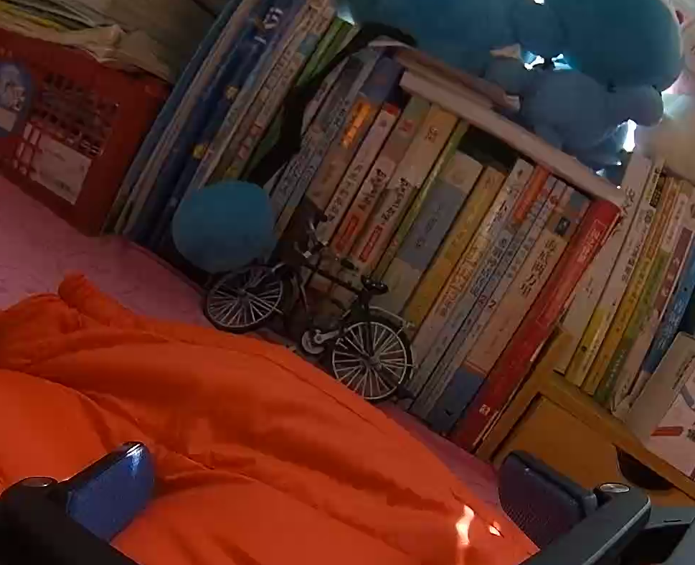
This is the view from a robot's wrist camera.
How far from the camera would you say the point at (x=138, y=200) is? 42.2 cm
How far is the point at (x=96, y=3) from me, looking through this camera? 33.5 cm
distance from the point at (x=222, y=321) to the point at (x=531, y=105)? 29.5 cm
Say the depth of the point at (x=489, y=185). 41.7 cm
